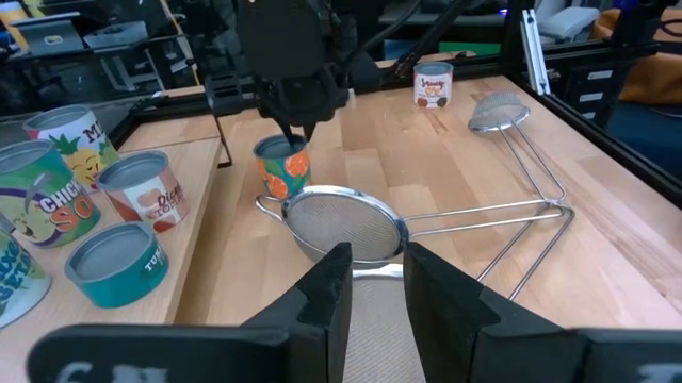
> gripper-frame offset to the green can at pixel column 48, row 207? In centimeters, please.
left 28.1; down 6.2; forward 19.2
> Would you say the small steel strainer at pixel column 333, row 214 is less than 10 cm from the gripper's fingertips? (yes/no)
no
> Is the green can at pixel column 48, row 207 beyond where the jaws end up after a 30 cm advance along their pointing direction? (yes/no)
no
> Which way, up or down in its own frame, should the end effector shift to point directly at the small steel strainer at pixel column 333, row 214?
down
